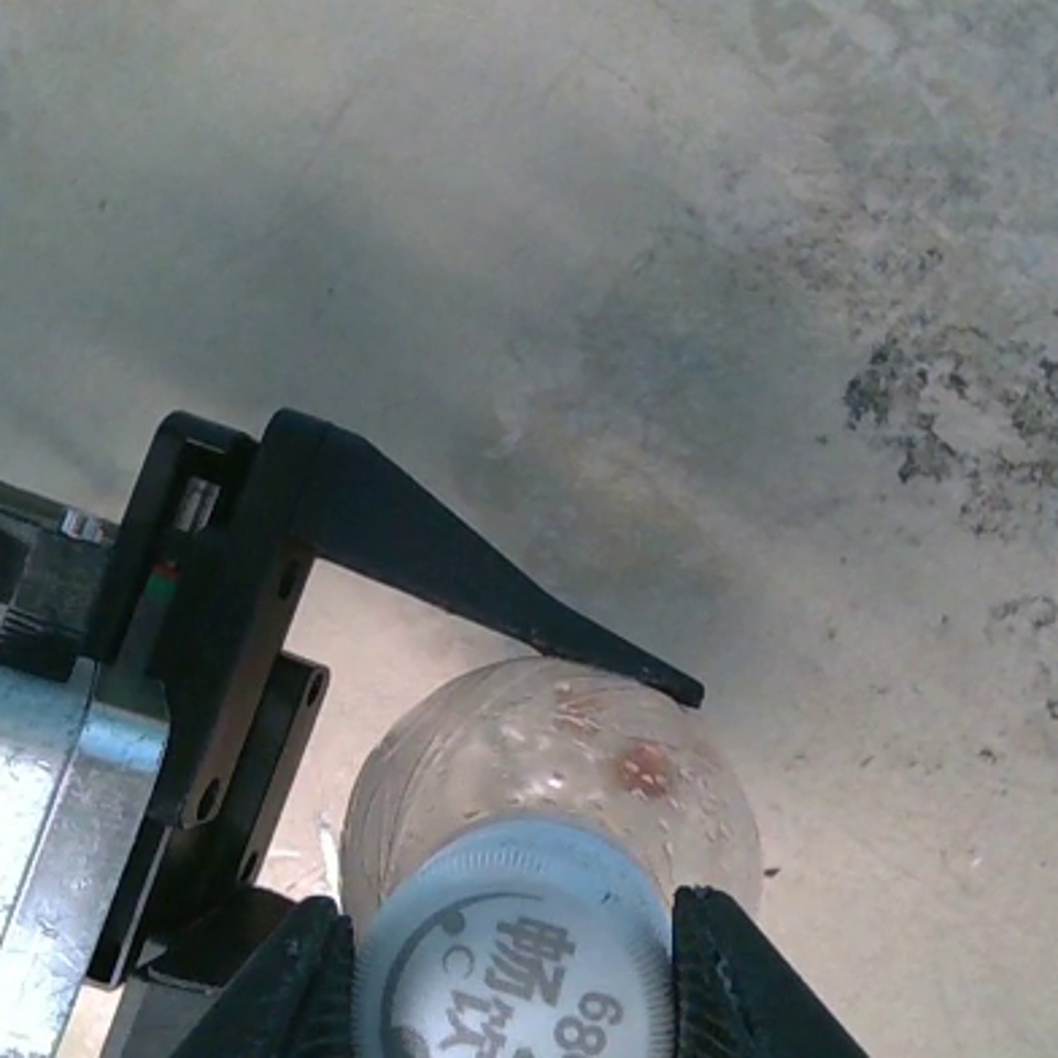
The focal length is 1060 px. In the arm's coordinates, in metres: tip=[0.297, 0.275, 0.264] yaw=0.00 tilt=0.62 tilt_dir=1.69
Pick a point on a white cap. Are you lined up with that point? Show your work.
White cap: pixel (514, 999)
Going straight down, the gripper lands at: (516, 948)
Offset right in the image ≈ 0.001 m
Offset up in the image ≈ -0.004 m
Image right, in the arm's axes = (cos(yaw), sin(yaw)) = (cos(0.00), sin(0.00)) = (1.000, 0.000)
Image up, in the arm's axes = (-sin(yaw), cos(yaw)) = (0.000, 1.000)
Move = offset right × image right + offset up × image up = 0.001 × (1.000, 0.000) + (-0.004) × (0.000, 1.000) = (0.001, -0.004) m
Target = tip + move = (0.297, 0.275) + (0.001, -0.004) = (0.298, 0.271) m
Length of the move = √(0.001² + (-0.004)²) = 0.004 m
Lined up (within 0.02 m)? 0.004 < 0.02, so yes
